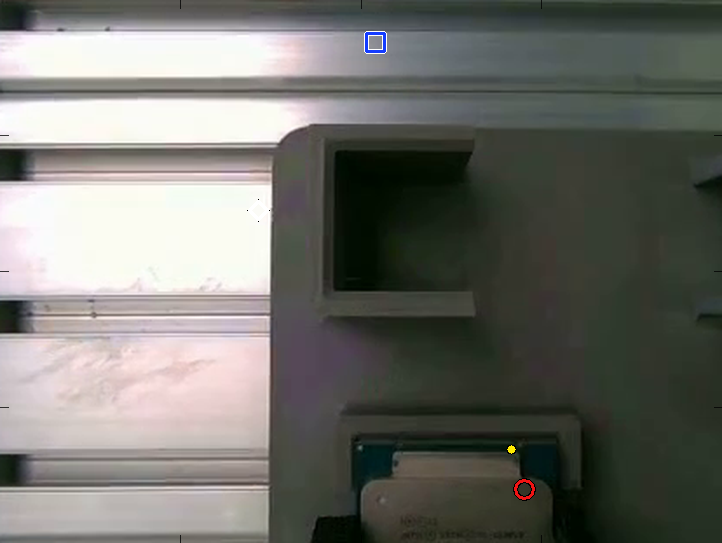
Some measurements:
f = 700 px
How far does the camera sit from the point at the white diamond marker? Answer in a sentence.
The estimated depth of the point at the white diamond marker from the camera is 18.5 cm.
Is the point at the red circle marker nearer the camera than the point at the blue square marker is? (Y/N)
Y
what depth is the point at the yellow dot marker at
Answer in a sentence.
The distance between the lens and the point at the yellow dot marker is 15.6 cm.
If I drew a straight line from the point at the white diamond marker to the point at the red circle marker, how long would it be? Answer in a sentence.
Between the point at the white diamond marker and the point at the red circle marker, the distance is 9.6 cm.
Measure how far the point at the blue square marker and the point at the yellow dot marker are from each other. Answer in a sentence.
The direct distance between the point at the blue square marker and the point at the yellow dot marker works out to 11.0 cm.
